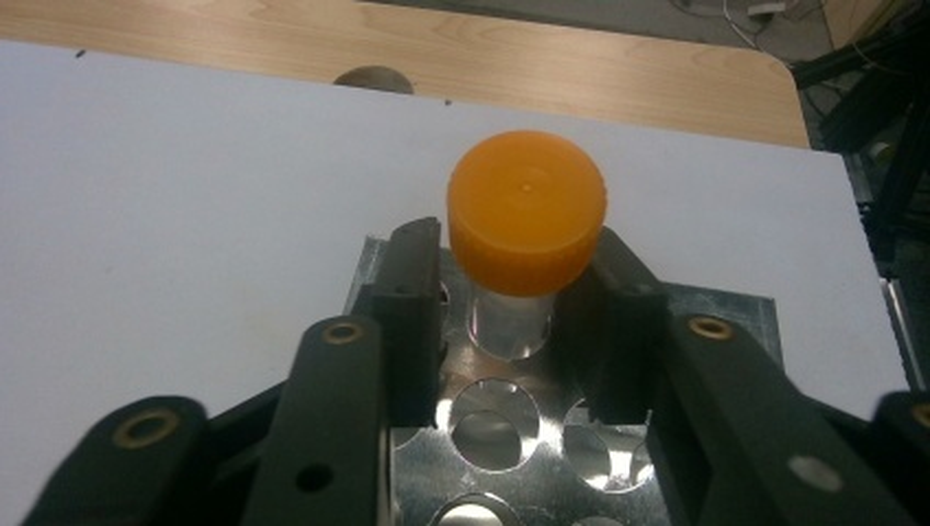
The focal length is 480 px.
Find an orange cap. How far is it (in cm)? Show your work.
Position in the image: (527, 193)
Opposite edges: (448, 213), (604, 213)
Apparent size = 604 - 448 = 156 px
True size: about 1.9 cm
Distance from the camera = focal length * true size / apparent size = 480 * 1.9 / 156 = 5.8 cm
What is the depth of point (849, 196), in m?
0.224
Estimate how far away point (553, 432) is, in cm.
9.4
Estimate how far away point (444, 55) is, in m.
0.293
